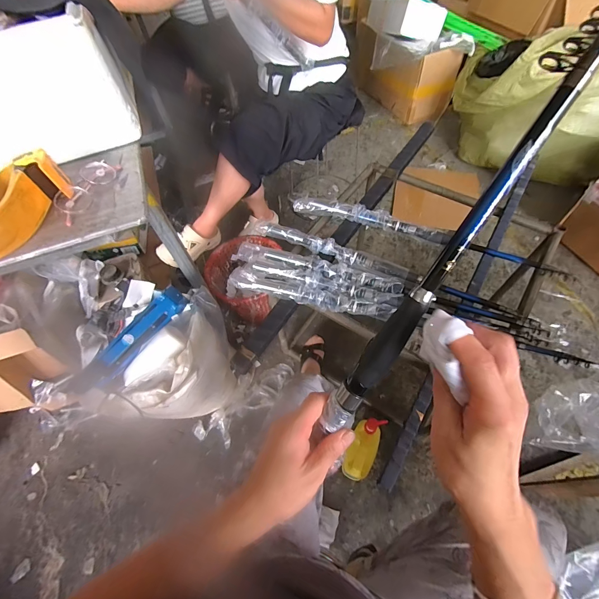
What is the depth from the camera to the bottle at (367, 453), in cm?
83.2
